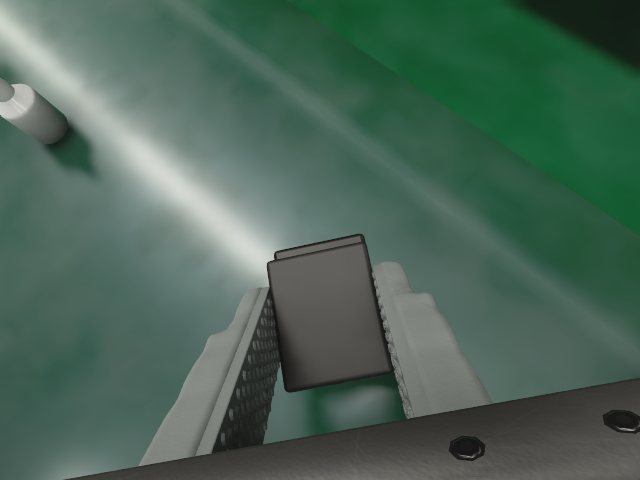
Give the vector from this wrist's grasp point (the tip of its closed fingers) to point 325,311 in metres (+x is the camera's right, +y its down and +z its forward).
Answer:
(-0.001, 0.001, -0.012)

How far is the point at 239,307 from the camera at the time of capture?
167mm

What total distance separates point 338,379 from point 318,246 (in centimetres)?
5.8

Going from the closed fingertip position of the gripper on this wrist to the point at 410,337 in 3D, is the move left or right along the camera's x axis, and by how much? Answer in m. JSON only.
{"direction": "right", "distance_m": 0.020}

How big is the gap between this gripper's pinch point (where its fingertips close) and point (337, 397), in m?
0.09

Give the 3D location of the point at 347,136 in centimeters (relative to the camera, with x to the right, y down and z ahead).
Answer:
(1.7, -6.5, 29.3)

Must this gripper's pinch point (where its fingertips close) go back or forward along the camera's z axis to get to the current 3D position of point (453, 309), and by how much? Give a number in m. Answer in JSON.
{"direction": "forward", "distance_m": 0.070}

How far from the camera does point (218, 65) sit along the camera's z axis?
0.32m

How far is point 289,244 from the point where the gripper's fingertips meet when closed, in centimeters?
9.9

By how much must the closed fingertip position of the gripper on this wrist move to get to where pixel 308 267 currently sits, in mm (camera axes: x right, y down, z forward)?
(-7, -15, -7)

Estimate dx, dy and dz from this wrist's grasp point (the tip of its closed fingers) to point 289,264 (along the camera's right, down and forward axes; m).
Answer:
(-0.015, -0.016, -0.005)

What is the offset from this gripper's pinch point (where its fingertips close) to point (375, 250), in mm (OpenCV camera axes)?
(29, -19, 85)

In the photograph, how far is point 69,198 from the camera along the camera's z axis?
30.8 cm

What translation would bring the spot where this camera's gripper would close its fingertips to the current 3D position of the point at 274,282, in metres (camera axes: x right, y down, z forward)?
(-0.020, -0.009, -0.007)

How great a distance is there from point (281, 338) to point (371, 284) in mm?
39

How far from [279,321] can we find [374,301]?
0.04 meters

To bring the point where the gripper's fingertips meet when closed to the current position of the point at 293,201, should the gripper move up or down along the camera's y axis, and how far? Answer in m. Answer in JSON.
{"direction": "up", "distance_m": 0.049}

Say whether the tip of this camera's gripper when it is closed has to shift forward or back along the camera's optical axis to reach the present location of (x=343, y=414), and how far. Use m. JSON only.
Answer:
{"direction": "forward", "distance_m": 0.062}

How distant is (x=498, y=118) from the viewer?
0.28m

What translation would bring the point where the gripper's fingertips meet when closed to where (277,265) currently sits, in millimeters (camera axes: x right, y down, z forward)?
(-19, -15, -5)
